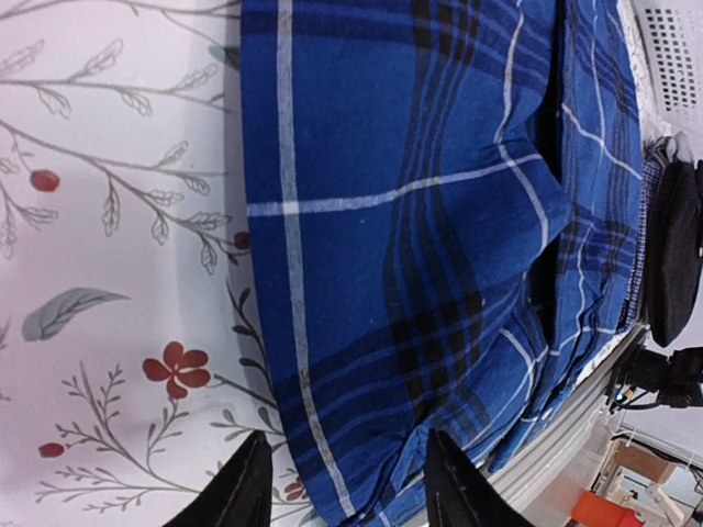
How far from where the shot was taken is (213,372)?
10.4 cm

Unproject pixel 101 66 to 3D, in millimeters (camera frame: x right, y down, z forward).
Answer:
(-61, -48, 70)

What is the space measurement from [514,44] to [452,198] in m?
0.07

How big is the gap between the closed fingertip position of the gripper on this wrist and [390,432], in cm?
3.0

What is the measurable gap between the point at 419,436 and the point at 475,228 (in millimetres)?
78

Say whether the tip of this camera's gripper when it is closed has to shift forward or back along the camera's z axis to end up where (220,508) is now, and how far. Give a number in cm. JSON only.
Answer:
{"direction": "back", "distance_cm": 3.6}

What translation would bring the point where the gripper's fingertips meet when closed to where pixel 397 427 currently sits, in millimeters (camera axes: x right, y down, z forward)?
(17, 7, 26)

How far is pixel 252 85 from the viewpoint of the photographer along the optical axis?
0.08 metres

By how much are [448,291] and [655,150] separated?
1.301 feet

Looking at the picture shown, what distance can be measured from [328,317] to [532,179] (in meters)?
0.10

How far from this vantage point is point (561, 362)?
0.18 meters

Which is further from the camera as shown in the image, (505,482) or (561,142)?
(505,482)

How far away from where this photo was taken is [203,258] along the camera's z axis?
97 millimetres

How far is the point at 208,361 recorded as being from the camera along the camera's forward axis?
10.3cm

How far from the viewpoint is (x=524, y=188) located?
133mm

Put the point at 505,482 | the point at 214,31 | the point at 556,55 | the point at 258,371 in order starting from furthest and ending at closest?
1. the point at 505,482
2. the point at 556,55
3. the point at 258,371
4. the point at 214,31

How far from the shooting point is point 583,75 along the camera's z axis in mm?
174

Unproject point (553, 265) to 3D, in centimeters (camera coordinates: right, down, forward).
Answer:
(10.5, 0.3, 17.2)

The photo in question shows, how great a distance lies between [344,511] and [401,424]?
42mm

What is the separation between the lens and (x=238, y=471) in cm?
7.0

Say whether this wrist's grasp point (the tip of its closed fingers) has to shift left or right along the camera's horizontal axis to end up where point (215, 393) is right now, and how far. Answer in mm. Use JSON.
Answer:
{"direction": "left", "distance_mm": 41}

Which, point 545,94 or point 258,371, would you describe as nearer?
point 258,371

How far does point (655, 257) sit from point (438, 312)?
13.67 inches

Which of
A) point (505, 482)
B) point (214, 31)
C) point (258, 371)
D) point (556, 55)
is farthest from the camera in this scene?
point (505, 482)

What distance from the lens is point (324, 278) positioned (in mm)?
100

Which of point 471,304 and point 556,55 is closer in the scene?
point 471,304

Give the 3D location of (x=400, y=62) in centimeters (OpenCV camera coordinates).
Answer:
(1.5, -5.5, 9.4)
